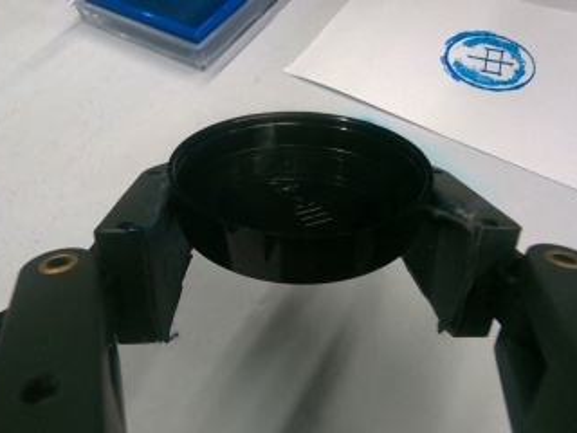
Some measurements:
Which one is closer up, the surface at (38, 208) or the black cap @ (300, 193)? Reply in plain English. Of the surface at (38, 208) and the black cap @ (300, 193), the shallower in depth is the black cap @ (300, 193).
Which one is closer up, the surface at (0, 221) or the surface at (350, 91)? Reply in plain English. Of the surface at (0, 221) and the surface at (350, 91), the shallower in depth is the surface at (0, 221).
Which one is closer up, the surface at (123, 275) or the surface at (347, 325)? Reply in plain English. Of the surface at (123, 275) and the surface at (347, 325), the shallower in depth is the surface at (123, 275).
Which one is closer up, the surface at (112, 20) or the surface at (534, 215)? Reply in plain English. Of the surface at (112, 20) and the surface at (534, 215), the shallower in depth is the surface at (534, 215).
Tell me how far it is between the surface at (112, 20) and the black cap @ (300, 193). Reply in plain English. Going straight from the surface at (112, 20) to the black cap @ (300, 193) covers 17.5 cm.
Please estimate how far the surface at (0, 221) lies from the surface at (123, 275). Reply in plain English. The real-world distance between the surface at (0, 221) and the surface at (123, 275) is approximately 11.7 cm.
